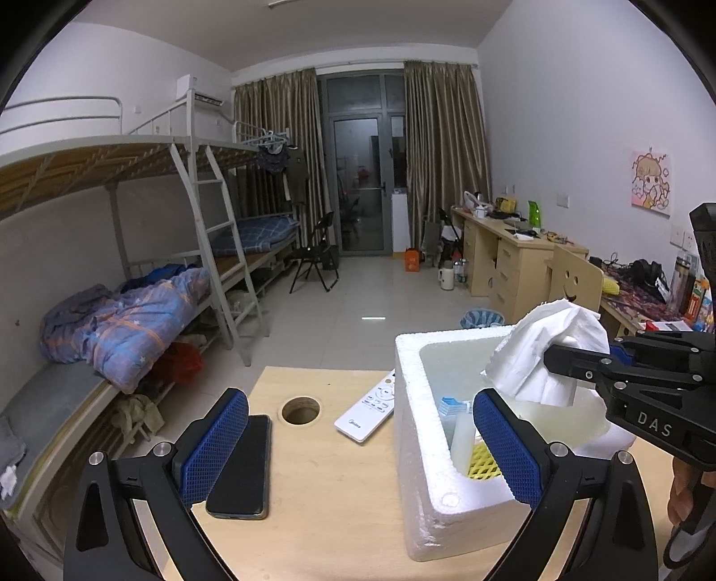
closest to lens, the spot at pixel column 530, row 148 or the spot at pixel column 498, row 432 = spot at pixel column 498, row 432
distance between the spot at pixel column 498, row 432 and the spot at pixel column 392, row 356 (m) = 1.66
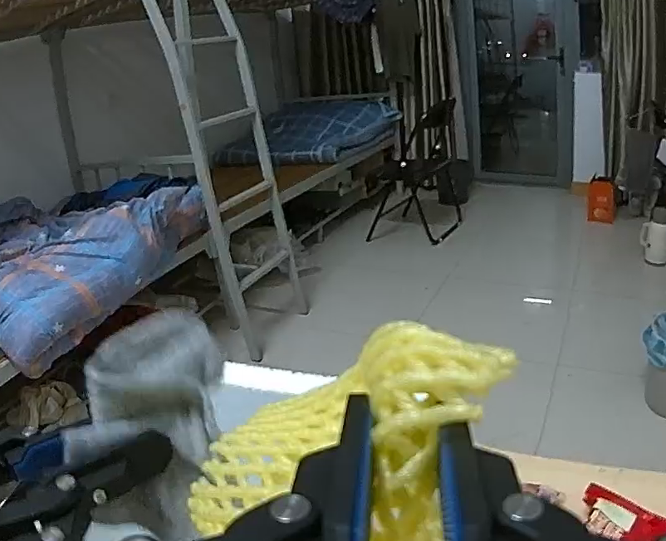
closest to lens, the spot at pixel column 284, row 34 or the spot at pixel column 321, row 368 = spot at pixel column 321, row 368
distance between the spot at pixel column 492, row 178 and the spot at pixel column 321, row 368 (m) = 2.41
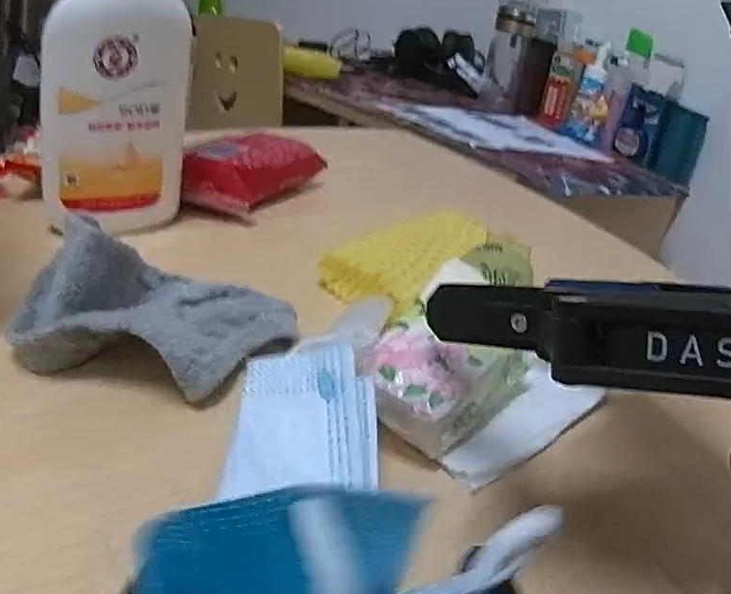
closest to lens, the spot at pixel column 605, row 50 or the spot at pixel column 272, row 202 = spot at pixel column 272, row 202
distance between the spot at pixel column 701, row 110 and the spot at pixel column 224, row 1 (m) = 1.91
